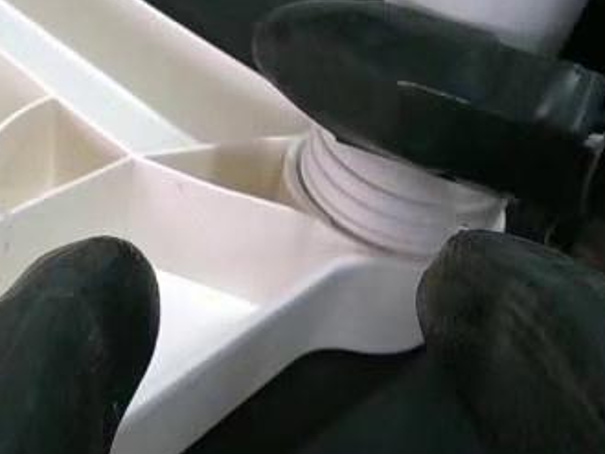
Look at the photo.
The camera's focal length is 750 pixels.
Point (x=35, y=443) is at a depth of 2 in.
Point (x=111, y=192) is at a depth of 6 in.
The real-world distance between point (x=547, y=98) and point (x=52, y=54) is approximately 7 in.
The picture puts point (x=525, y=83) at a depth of 4 in.
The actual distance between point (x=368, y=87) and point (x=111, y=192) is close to 3 in.
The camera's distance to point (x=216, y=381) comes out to 5 in.
